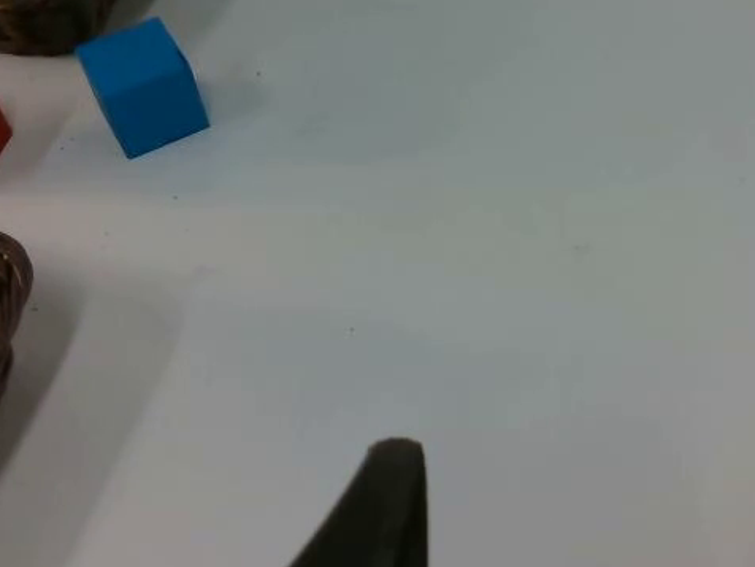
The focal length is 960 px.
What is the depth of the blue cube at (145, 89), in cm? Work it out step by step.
Physical size ~ 6.7 cm
Edge pixels: (121, 31), (168, 144)
Size in the image = sqrt((168 - 121)**2 + (144 - 31)**2) = 122 px
Depth = focal length * physical size / size in the image = 960 * 6.7 / 122 = 52.7 cm
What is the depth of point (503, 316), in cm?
46.7
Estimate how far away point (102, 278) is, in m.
0.494
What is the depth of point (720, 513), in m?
0.398
